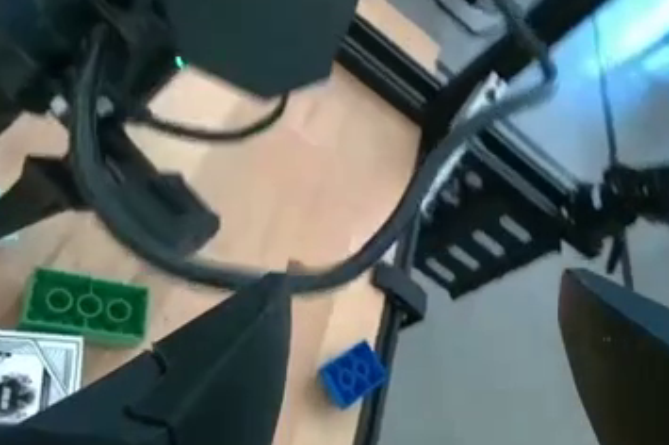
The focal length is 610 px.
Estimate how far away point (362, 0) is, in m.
0.71
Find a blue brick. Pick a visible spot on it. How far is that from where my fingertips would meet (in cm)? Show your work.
Where the fingertips would meet: pixel (423, 290), depth ≈ 11.0 cm
Blue brick: pixel (351, 374), depth ≈ 42.5 cm
Forward = object depth − fingertip depth = 42.5 − 11.0 = 31.5 cm
Right of the fingertips ≈ -2.1 cm
Down from the fingertips ≈ 11.3 cm
Straight-line distance = √(forward² + right² + down²) = √(31.5² + (-2.1)² + 11.3²) = 33.5 cm
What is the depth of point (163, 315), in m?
0.38
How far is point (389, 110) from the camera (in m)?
0.66
